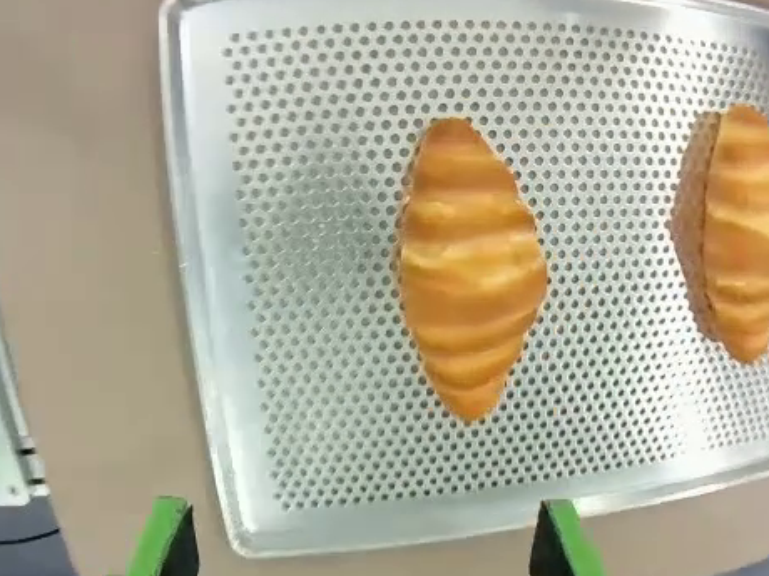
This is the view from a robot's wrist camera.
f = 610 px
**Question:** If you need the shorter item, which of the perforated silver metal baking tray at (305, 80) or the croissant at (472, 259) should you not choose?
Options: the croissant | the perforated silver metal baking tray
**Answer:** the perforated silver metal baking tray

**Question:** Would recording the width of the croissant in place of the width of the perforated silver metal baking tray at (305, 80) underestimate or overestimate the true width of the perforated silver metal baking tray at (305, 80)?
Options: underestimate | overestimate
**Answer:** underestimate

